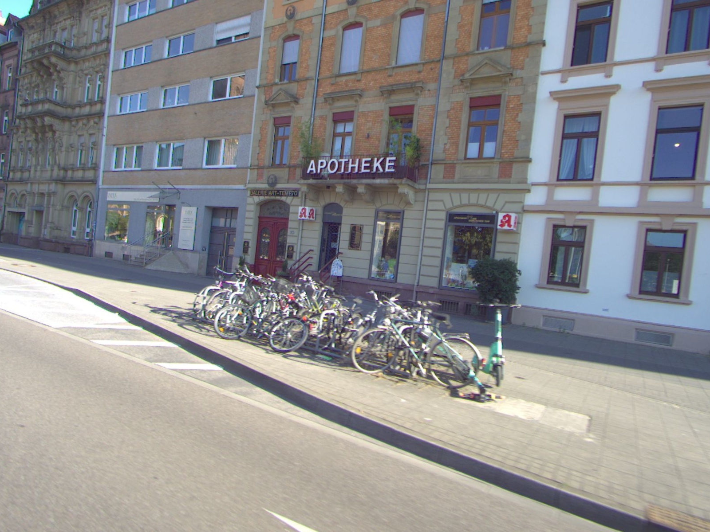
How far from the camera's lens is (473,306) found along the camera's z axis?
14.7 metres

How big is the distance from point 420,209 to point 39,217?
30.3 metres

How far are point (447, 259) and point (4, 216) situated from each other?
123ft

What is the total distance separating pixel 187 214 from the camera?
2382 centimetres

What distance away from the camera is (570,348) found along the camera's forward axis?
11041 mm

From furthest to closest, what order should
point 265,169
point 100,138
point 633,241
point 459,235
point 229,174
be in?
point 100,138
point 229,174
point 265,169
point 459,235
point 633,241

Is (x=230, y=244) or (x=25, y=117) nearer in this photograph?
(x=230, y=244)

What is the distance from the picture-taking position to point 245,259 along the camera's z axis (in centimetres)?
2106

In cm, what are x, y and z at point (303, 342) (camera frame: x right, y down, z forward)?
(-79, 114, 669)

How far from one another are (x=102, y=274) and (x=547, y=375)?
686 inches

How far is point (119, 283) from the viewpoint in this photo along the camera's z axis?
15.1 meters

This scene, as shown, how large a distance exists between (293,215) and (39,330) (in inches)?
521

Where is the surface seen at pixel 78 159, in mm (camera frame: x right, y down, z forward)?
(-19185, -7100, 30812)

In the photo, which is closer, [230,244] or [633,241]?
[633,241]

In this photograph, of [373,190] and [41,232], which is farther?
[41,232]

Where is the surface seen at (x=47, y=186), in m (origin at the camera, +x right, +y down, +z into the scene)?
(-21.94, -5.46, 31.60)

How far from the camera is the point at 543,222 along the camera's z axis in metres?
14.4

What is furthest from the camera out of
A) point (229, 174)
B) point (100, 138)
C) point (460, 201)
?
point (100, 138)

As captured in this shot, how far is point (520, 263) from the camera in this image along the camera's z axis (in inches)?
579

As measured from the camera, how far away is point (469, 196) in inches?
613

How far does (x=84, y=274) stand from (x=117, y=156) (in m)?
14.1

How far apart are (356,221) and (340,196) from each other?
4.36 ft

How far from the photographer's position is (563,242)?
14.2 m
